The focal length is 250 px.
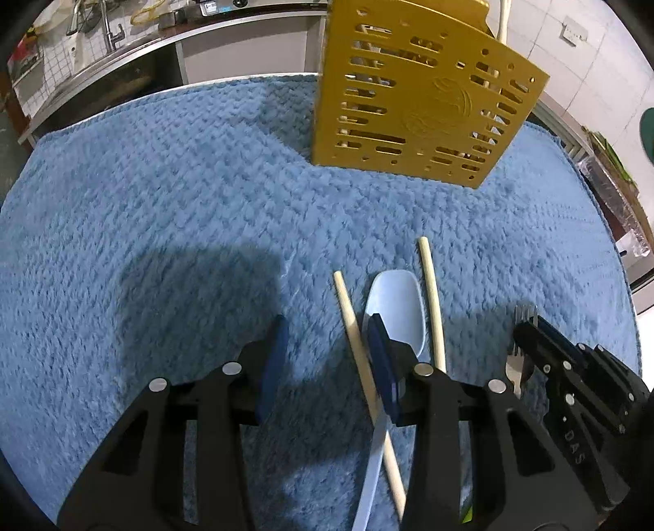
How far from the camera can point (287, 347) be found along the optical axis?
11.8 cm

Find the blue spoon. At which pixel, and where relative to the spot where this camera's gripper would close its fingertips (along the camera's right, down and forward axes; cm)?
[398, 306], offset (3.9, -1.0, -0.1)

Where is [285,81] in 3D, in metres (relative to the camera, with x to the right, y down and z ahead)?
(-0.047, -0.208, 0.237)

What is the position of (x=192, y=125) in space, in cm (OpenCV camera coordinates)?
(-12.5, -12.6, 18.8)

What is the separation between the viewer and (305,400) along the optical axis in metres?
0.107

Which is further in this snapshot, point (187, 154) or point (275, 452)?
point (187, 154)

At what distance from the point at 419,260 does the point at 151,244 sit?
0.169 metres

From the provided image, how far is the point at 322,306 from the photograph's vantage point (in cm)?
12.9

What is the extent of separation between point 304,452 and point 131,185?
0.218m

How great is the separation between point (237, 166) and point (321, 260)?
9.6cm

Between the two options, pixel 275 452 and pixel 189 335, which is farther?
pixel 189 335

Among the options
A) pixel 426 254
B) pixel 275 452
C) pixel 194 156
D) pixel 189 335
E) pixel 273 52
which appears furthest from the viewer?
pixel 273 52

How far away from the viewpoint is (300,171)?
0.560ft

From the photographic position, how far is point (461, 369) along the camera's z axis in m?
0.121

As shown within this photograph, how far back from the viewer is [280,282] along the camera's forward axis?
0.132 metres

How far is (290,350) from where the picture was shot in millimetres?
118

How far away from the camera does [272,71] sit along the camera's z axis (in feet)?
2.753

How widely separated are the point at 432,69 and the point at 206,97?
0.765 ft
